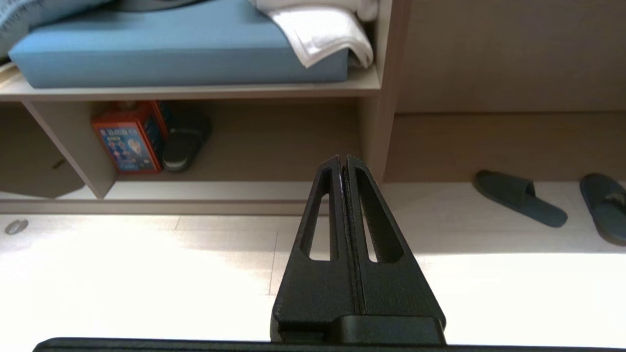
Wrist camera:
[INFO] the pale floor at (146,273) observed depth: 34.2 in
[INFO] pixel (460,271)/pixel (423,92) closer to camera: pixel (460,271)
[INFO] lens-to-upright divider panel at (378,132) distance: 29.7 in
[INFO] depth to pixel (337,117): 47.2 in
